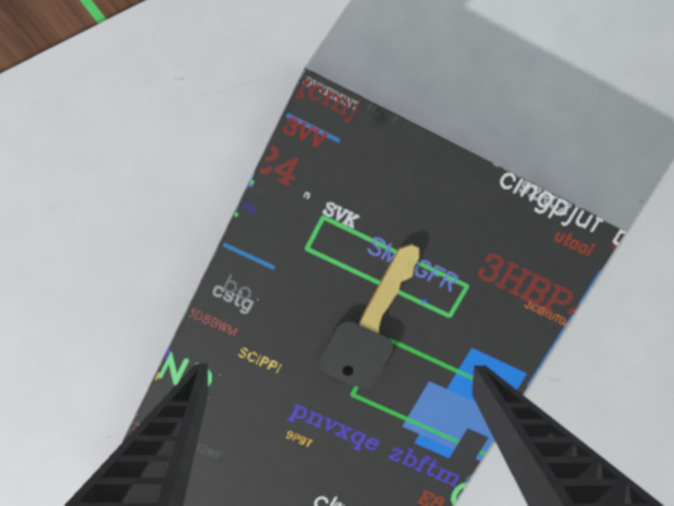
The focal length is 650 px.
In the gripper's forward direction, the gap from the tips to the key measures 3.5 cm.
Straight-line range from the fingertips to the book: 4.3 cm.
To reach the key, the hand has to go right.
The lateral and vertical move bringing the gripper in line with the spot at [654, 487] is 13.1 cm right and 7.9 cm down.
